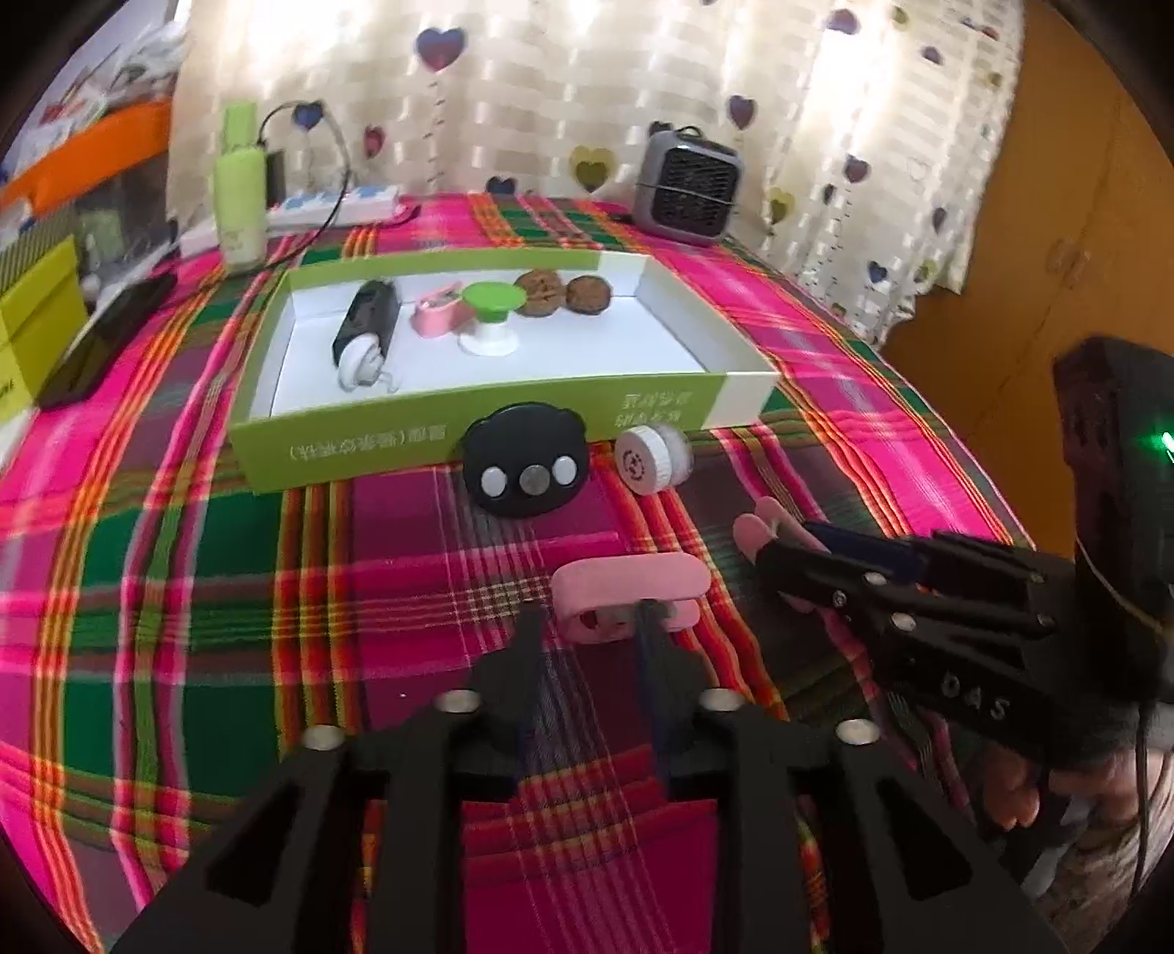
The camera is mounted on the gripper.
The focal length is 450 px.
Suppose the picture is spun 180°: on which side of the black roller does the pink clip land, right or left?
Left.

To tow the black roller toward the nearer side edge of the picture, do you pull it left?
Yes.

